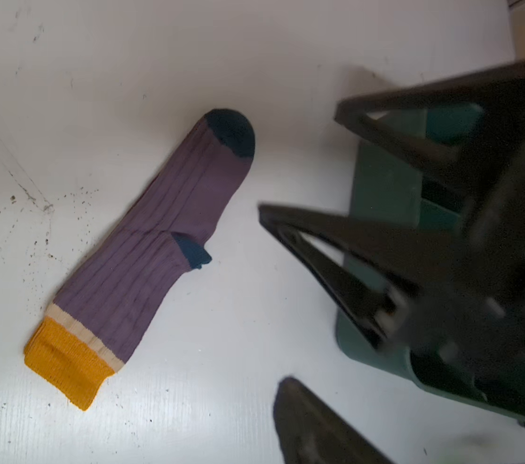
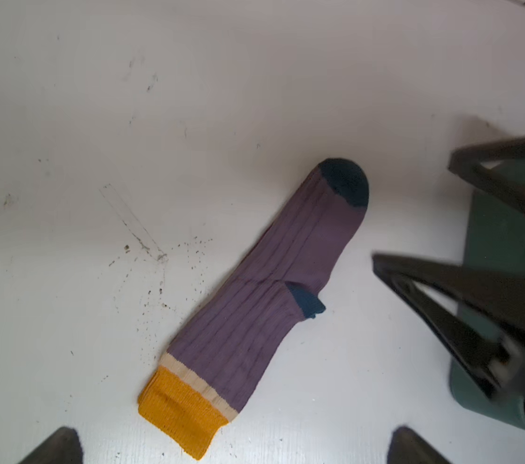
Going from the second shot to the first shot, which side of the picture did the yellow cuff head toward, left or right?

Left

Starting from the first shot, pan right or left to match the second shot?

Left

